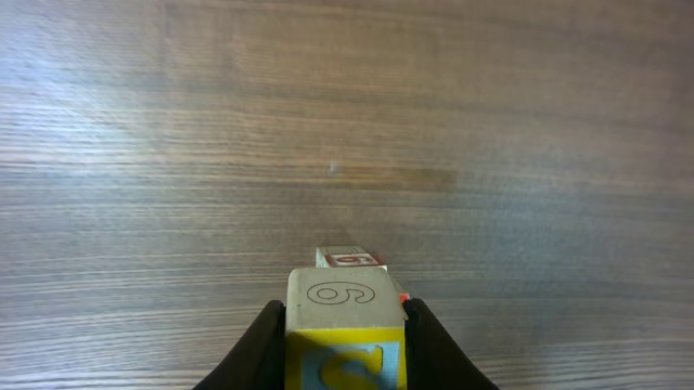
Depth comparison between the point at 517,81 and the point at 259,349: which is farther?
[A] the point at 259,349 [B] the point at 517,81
B
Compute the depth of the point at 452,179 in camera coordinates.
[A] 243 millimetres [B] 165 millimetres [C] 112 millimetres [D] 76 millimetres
A
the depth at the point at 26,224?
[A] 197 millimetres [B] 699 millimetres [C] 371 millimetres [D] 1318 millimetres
A
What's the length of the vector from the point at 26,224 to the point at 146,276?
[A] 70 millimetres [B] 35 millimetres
A
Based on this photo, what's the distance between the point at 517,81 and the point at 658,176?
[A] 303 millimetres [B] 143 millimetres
B
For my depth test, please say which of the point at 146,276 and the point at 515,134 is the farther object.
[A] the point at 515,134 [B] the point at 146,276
A
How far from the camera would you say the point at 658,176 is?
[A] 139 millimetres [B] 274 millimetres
B
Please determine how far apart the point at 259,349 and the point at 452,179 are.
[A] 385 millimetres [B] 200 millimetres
B
